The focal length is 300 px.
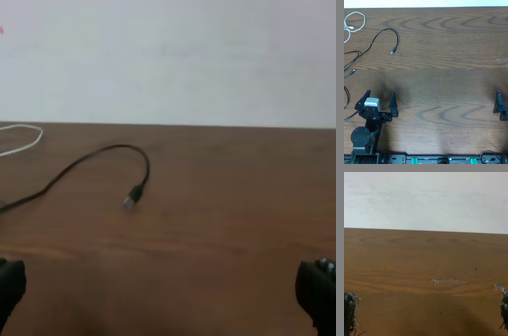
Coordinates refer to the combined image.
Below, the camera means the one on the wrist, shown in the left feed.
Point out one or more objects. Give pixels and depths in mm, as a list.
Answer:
- wall [189,56]: 563 mm

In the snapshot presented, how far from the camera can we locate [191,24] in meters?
0.537

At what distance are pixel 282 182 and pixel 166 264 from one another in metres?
0.249

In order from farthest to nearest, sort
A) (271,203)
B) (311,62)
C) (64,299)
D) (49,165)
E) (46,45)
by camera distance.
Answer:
(311,62)
(46,45)
(49,165)
(271,203)
(64,299)

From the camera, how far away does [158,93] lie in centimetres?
58.9

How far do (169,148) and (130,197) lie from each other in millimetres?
169

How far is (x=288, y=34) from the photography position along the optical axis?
1.852 ft

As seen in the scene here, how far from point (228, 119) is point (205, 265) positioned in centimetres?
38.4

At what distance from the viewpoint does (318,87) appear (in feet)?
2.034

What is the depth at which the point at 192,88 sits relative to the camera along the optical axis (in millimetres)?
591

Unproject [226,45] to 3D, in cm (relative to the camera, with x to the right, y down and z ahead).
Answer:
(10.7, -22.7, 56.0)

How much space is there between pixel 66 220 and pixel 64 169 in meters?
0.116

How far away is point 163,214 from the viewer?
0.381 metres

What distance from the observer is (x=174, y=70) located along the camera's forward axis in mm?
571

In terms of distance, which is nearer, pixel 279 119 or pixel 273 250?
pixel 273 250

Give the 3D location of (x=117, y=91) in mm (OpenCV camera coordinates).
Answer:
(-96, -145, 578)

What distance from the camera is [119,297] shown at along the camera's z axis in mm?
274
